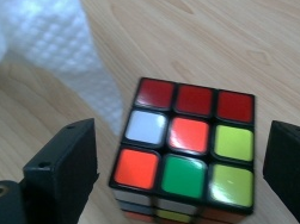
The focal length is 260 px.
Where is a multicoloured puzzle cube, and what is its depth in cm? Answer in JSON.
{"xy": [183, 154], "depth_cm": 10.4}
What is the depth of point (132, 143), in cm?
10.6
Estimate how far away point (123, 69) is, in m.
0.201
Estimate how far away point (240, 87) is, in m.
0.191
